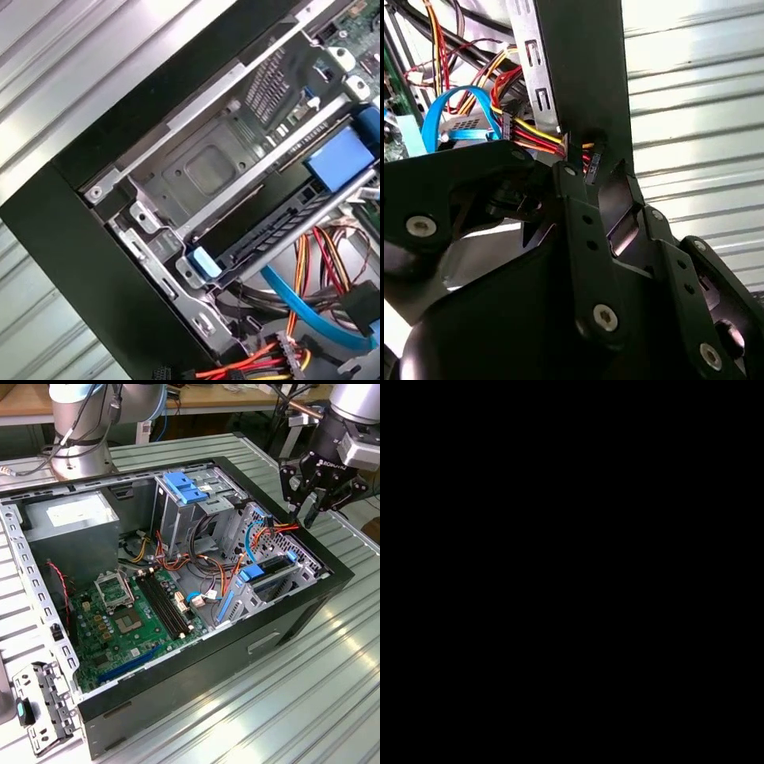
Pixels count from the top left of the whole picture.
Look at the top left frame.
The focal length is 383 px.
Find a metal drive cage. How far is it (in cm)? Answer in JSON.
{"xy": [203, 173], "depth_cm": 34.0}
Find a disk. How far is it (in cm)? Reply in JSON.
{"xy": [289, 217], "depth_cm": 19.1}
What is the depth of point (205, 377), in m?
0.167
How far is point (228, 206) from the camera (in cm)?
19.6
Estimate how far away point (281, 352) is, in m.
0.173
